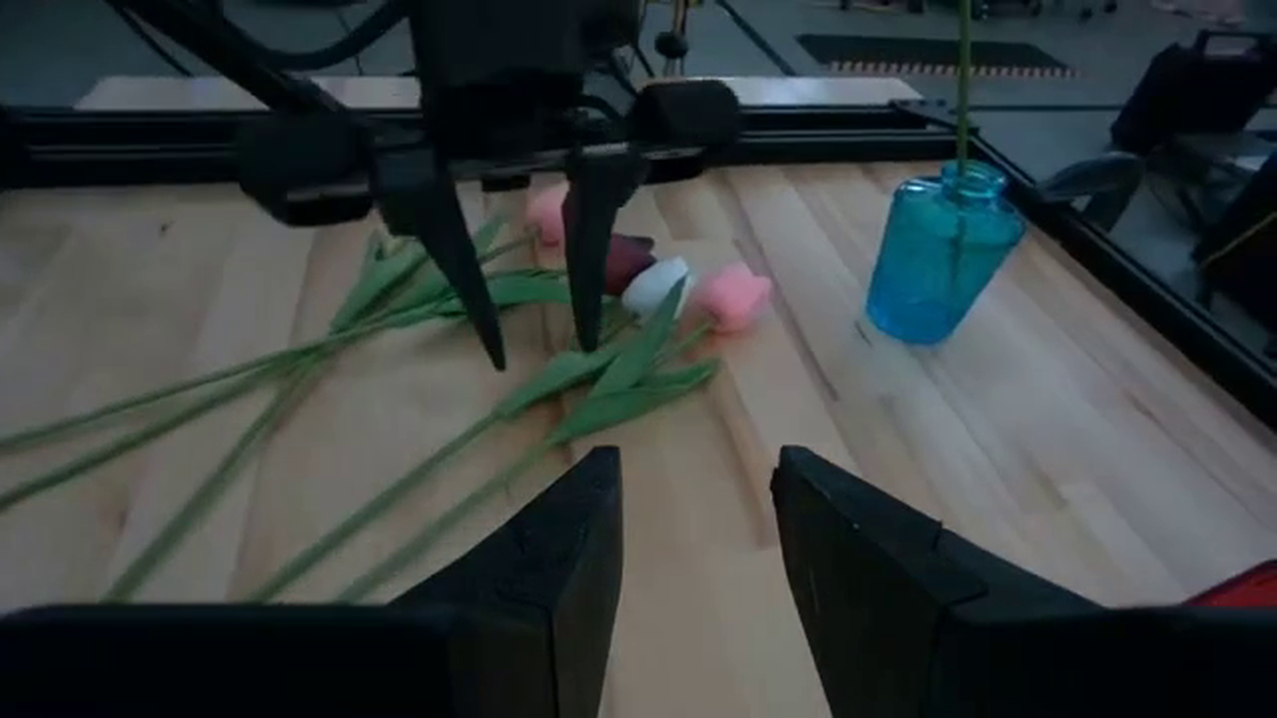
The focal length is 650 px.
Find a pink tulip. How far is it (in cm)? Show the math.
Pixel: (733, 292)
Opposite edges: (710, 273), (755, 318)
Size in the image = sqrt((755 - 710)^2 + (318 - 273)^2) = 64 px
Actual size: about 3.7 cm
Depth = focal length * actual size / size in the image = 650 * 3.7 / 64 = 37.6 cm
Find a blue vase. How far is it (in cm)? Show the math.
Pixel: (954, 228)
Opposite edges: (878, 325), (991, 168)
Size in the image = sqrt((991 - 878)^2 + (325 - 168)^2) = 193 px
Actual size: about 10.3 cm
Depth = focal length * actual size / size in the image = 650 * 10.3 / 193 = 34.7 cm
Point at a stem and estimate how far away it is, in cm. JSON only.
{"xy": [380, 575], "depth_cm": 25.4}
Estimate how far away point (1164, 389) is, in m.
0.375
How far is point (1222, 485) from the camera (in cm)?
32.6
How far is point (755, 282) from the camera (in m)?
0.373
